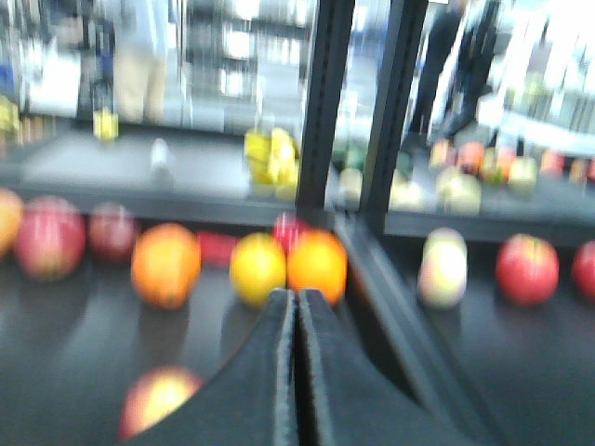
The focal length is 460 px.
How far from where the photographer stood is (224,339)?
600 millimetres

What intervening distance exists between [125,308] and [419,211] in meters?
0.599

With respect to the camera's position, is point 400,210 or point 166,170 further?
point 166,170

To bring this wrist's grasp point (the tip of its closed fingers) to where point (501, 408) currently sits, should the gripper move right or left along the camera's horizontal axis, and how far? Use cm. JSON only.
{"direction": "right", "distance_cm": 23.0}

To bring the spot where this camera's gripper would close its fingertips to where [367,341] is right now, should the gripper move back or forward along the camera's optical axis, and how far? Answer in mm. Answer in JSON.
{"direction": "forward", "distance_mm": 478}

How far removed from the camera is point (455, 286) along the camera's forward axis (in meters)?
0.714

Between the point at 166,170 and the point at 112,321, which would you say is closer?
the point at 112,321

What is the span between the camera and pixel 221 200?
889mm

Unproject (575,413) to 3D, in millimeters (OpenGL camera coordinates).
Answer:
(318, -239, -543)

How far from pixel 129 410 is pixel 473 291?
0.615 meters

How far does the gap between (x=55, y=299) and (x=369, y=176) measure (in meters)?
0.556

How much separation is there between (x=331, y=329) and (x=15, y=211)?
2.513 ft

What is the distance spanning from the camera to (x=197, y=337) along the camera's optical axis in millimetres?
597

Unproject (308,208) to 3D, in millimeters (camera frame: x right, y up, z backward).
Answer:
(13, -1, -871)

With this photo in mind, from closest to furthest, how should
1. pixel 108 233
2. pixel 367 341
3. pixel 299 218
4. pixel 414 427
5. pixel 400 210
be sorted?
pixel 414 427, pixel 367 341, pixel 108 233, pixel 299 218, pixel 400 210

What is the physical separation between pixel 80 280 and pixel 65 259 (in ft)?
0.161

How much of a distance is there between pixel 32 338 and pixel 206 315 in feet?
0.695

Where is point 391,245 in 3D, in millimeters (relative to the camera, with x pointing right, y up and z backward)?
(170, -71, -869)

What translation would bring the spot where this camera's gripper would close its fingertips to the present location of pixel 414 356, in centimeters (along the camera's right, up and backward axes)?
(12.2, -13.1, -38.3)

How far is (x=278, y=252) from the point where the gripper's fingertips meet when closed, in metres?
0.609

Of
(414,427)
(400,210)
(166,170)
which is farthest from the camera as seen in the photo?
(166,170)

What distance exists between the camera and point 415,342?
52.9 cm

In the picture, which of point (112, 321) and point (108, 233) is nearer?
point (112, 321)

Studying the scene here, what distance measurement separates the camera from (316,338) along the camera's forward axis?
0.298 feet

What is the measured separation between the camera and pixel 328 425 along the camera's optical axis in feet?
0.208

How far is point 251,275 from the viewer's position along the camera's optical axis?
2.143ft

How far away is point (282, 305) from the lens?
0.345 ft
